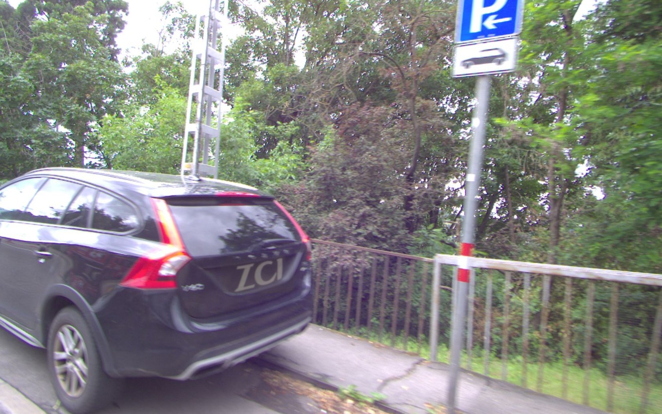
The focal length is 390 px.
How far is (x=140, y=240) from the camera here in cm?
236

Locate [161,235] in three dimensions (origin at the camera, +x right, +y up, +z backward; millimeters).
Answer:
(-1009, -163, -2320)

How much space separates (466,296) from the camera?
7547 mm

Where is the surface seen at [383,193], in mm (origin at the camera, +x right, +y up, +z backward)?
(1159, 290, -8662)

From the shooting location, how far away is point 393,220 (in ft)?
23.4

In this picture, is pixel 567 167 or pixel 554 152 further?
pixel 567 167

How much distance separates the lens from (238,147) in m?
8.21

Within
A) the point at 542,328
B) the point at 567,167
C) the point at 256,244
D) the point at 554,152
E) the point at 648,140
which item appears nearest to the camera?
the point at 256,244

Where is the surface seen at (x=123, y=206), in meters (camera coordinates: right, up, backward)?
(-1.38, 0.00, -2.61)

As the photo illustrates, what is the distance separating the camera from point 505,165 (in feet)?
48.4

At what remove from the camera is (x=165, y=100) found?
9.38m

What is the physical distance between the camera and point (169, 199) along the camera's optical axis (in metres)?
2.52

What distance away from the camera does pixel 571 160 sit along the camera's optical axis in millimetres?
5426

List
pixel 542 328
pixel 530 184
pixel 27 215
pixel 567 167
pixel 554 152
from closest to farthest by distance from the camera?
pixel 27 215 < pixel 554 152 < pixel 567 167 < pixel 542 328 < pixel 530 184

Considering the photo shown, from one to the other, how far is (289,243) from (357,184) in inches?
177

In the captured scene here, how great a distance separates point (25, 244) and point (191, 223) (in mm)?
1327

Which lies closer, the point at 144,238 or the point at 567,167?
the point at 144,238

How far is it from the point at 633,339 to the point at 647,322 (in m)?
0.64

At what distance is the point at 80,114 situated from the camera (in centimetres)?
1408

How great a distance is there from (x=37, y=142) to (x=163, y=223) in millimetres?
14131

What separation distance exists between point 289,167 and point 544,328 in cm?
616

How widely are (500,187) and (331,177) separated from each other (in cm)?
1188

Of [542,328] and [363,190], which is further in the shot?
[363,190]
